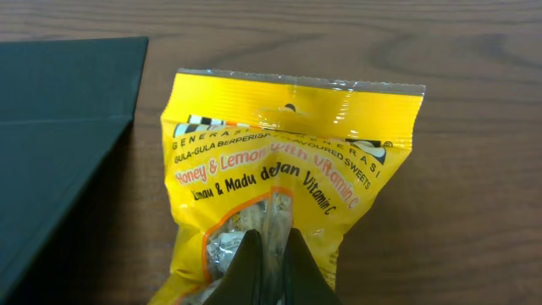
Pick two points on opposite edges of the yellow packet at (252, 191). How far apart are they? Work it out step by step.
Actual span ≈ 8.5 cm
Endpoints: (166, 186), (374, 198)
Span in pixels = sqrt((374 - 166)^2 + (198 - 186)^2) = 208 px
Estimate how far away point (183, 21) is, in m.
0.225
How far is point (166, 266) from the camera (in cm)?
13.0
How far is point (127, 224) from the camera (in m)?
0.140
